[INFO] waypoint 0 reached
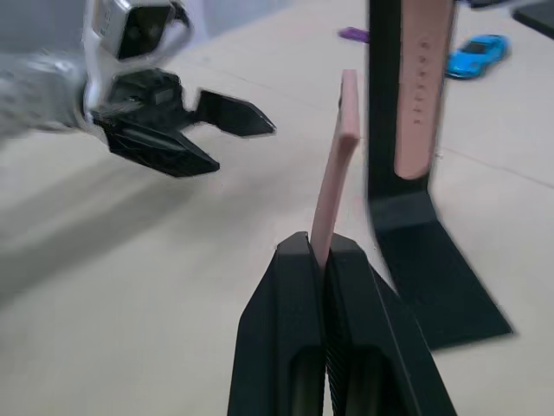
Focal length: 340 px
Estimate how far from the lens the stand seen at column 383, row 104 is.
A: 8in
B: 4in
A
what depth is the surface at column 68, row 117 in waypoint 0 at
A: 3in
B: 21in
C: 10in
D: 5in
C
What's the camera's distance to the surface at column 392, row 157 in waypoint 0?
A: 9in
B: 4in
A
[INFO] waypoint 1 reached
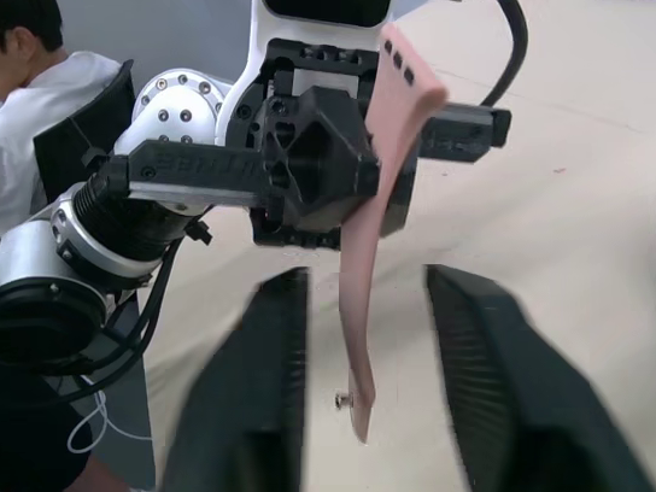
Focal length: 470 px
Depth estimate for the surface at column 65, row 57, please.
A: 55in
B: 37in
B
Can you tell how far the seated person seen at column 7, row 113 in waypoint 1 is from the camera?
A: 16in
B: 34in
B
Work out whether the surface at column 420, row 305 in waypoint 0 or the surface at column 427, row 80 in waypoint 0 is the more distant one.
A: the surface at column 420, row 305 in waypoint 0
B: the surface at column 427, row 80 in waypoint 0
A
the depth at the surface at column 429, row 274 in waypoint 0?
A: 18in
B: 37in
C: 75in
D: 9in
D
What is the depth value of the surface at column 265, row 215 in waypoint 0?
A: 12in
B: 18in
A
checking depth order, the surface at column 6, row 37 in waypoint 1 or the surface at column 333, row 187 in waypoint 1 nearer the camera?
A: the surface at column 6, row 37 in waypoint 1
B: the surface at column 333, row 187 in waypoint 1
B
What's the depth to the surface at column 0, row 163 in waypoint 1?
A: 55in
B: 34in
B
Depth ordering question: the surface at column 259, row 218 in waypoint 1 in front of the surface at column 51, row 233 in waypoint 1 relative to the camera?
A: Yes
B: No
A
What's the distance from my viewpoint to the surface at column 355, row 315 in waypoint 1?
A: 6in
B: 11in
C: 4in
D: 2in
C
